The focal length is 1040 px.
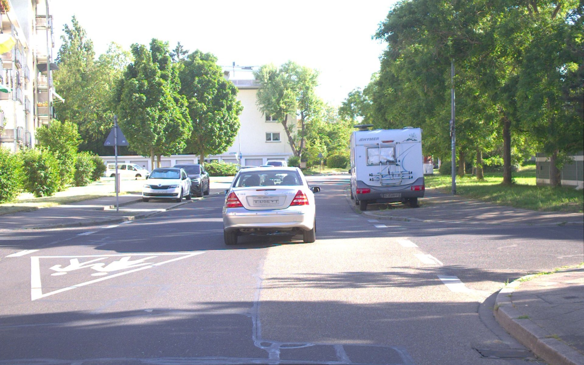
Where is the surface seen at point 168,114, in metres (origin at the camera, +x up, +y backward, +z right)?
(4.42, -72.18, -8.44)

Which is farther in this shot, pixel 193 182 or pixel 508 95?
pixel 193 182

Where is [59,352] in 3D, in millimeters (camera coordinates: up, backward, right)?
(-1452, -8773, -1945)

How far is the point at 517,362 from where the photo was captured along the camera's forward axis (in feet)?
28.3

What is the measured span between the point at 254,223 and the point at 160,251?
186 centimetres

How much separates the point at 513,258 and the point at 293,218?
3878mm

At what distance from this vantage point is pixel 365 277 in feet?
45.6

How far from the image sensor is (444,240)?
19.7 metres

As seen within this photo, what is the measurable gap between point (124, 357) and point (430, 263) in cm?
780

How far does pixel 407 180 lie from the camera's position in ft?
112

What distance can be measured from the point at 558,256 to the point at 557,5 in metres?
21.6

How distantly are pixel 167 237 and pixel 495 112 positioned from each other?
19.3m

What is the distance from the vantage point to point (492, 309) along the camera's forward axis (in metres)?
11.4

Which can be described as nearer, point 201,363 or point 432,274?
point 201,363

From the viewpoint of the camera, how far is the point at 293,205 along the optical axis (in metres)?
18.0

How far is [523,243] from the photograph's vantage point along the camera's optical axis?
60.7ft

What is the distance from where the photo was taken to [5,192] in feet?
123

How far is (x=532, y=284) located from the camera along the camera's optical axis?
12.7 m

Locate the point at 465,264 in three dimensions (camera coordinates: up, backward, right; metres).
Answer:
(-1.25, -15.40, 2.60)

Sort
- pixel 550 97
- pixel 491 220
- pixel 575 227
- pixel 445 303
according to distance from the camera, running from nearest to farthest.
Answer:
pixel 445 303 < pixel 575 227 < pixel 491 220 < pixel 550 97

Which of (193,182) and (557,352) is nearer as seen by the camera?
(557,352)

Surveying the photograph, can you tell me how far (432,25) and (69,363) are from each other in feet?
95.2

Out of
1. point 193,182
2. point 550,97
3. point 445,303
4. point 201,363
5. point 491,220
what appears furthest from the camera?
point 193,182
